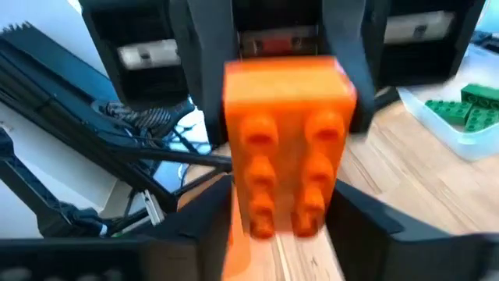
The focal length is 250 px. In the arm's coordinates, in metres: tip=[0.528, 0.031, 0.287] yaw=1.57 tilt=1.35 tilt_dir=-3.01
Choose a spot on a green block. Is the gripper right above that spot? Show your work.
Green block: at (479, 94)
Spot straight below the gripper: (278, 184)
Error right in the image ≈ 0.245 m
Error up in the image ≈ 0.279 m
Image right, in the arm's axes = (cos(yaw), sin(yaw)) = (cos(1.57), sin(1.57)) = (0.001, 1.000)
Image up, in the arm's axes = (-sin(yaw), cos(yaw)) = (-1.000, 0.001)
Move = error right × image right + error up × image up = 0.245 × (0.001, 1.000) + 0.279 × (-1.000, 0.001) = (-0.279, 0.245) m
Goal = tip + move = (0.528, 0.031) + (-0.279, 0.245) = (0.249, 0.276) m
Length of the move = √((-0.279)² + 0.245²) = 0.371 m
Lined up (within 0.02 m)? 0.371 ≥ 0.02, so no
